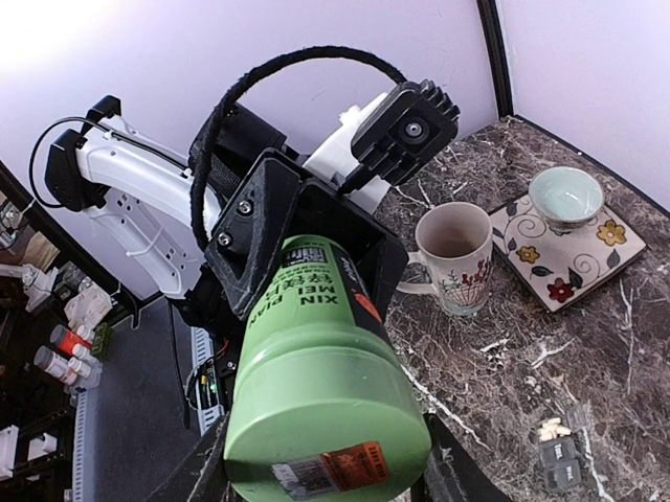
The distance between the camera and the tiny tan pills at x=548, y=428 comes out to three hundred twelve millimetres.
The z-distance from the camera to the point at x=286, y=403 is sixty-six millimetres.
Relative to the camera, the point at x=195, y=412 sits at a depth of five hundred twenty-six millimetres.
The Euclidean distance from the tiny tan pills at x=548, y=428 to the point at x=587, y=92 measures five hundred sixty-eight millimetres.
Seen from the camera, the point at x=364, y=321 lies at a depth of ninety-four millimetres.
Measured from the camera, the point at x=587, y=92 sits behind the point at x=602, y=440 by two hundred six millimetres.
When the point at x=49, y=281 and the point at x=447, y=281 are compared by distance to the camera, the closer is the point at x=447, y=281.
